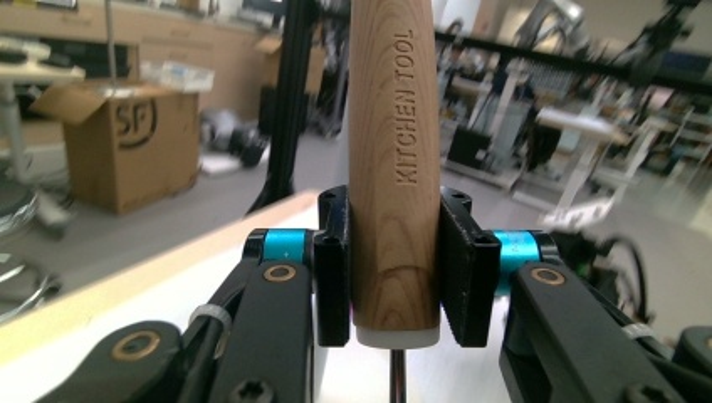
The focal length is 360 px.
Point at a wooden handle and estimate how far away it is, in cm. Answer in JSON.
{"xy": [393, 148], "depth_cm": 8.2}
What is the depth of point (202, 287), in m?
0.44
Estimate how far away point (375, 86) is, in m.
0.08
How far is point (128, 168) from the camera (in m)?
1.54
